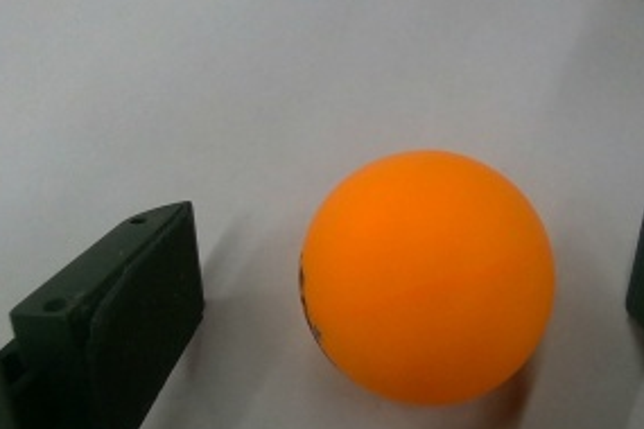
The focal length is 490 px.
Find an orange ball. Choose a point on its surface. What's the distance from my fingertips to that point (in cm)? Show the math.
Where the fingertips would meet: at (408, 247), depth ≈ 11.2 cm
Orange ball: at (428, 258), depth ≈ 6.3 cm
Forward = object depth − fingertip depth = 6.3 − 11.2 = -4.9 cm
Right of the fingertips ≈ -0.2 cm
Down from the fingertips ≈ -0.1 cm
Total distance = √(forward² + right² + down²) = √((-4.9)² + (-0.2)² + (-0.1)²) = 4.9 cm
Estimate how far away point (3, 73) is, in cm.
12.6
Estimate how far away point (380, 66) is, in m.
0.125
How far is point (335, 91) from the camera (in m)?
0.122
